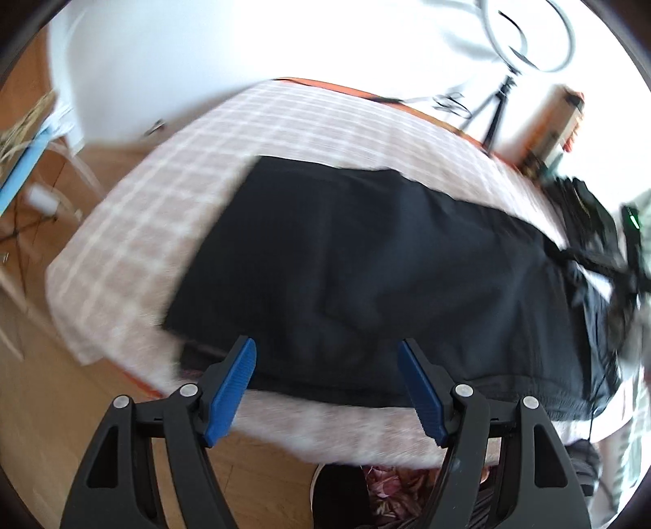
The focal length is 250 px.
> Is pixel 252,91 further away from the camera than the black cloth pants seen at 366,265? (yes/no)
yes
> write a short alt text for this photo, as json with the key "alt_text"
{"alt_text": "wide-angle view from above a gripper with blue-padded fingers, facing a dark garment on a checked surface in a room with a wooden floor"}
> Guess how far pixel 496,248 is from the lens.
21.4 centimeters
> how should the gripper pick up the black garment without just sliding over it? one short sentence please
pinch a loose edge of the fabric between the fingers and lift slowly.
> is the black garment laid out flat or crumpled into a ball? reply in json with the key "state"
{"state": "laid out flat"}
